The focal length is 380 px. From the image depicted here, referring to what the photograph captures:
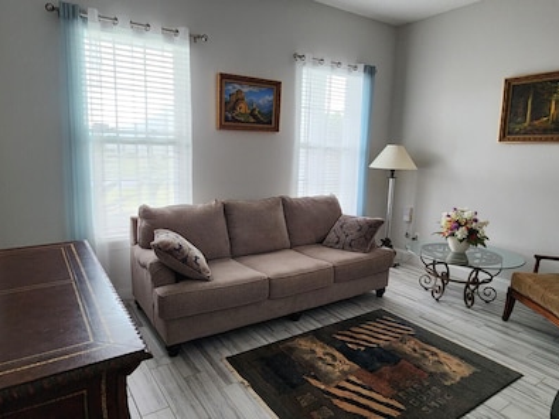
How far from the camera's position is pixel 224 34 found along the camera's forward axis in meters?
3.32

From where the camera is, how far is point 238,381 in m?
2.19

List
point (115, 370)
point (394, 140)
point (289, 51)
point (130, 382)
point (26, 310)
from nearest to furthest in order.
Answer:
point (115, 370)
point (26, 310)
point (130, 382)
point (289, 51)
point (394, 140)

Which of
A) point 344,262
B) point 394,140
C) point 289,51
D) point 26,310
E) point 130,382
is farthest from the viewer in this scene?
point 394,140

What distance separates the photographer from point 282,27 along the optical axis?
364cm

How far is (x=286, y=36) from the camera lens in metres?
3.68

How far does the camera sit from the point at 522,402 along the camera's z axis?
6.91 ft

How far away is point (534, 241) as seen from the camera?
349cm

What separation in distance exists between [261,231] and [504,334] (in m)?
2.04

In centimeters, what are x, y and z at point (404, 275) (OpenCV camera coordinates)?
(136, 72, 418)

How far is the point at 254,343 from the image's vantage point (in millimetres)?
2625

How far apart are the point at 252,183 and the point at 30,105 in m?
1.92

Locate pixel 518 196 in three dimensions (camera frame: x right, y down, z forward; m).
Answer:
(2.21, -0.12, 3.57)

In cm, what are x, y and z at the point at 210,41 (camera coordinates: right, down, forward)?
(-60, -145, 325)

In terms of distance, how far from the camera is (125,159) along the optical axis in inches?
117

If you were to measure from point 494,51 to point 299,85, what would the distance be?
1.86 meters

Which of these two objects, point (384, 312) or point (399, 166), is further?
point (399, 166)

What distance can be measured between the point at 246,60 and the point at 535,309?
3.07m

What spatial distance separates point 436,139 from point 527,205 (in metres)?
1.13

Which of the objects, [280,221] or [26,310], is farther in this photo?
[280,221]

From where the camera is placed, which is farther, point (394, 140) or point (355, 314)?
point (394, 140)

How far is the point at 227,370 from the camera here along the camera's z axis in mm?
2295

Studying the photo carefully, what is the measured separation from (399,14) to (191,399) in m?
4.16
